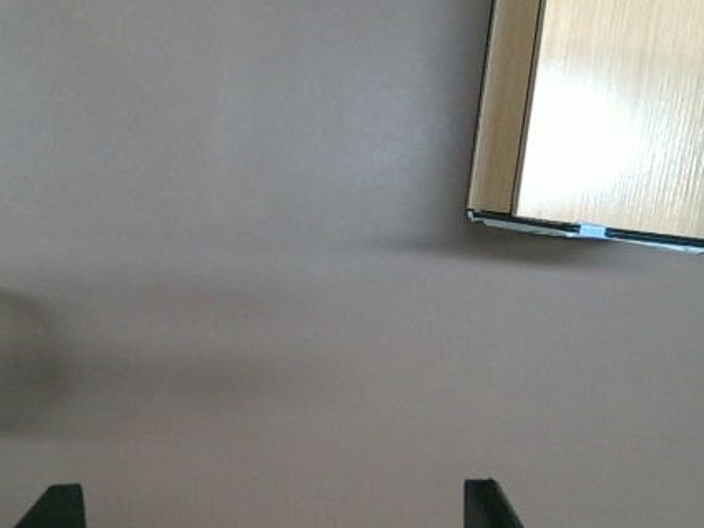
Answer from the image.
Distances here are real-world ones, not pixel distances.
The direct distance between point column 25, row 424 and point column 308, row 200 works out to 363 millimeters.
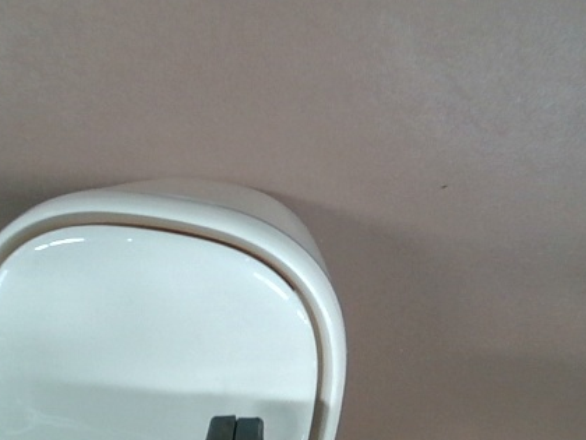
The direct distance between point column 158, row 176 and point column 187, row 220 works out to 120 millimeters.
